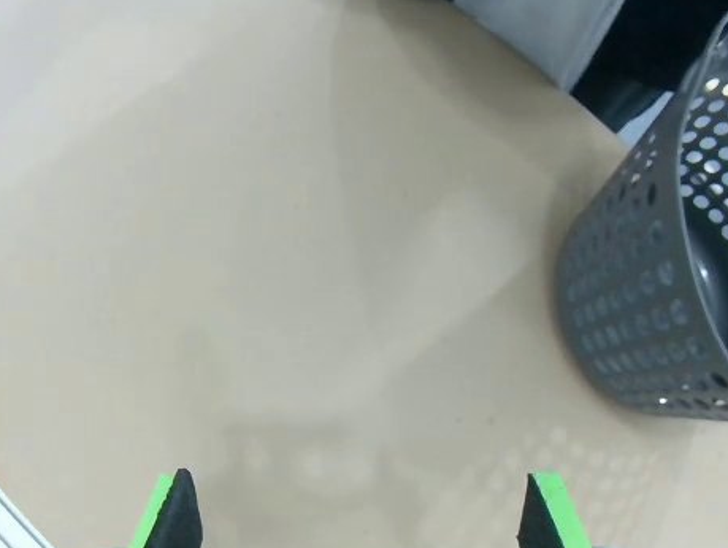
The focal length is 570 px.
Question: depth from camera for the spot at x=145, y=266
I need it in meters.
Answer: 0.402 m.

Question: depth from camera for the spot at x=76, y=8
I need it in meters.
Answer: 0.467 m.

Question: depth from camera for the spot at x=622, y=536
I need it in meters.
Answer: 0.399 m.

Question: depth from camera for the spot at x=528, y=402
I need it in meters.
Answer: 0.417 m.

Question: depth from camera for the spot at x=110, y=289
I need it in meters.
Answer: 0.393 m.

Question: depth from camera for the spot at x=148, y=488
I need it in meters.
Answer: 0.357 m.

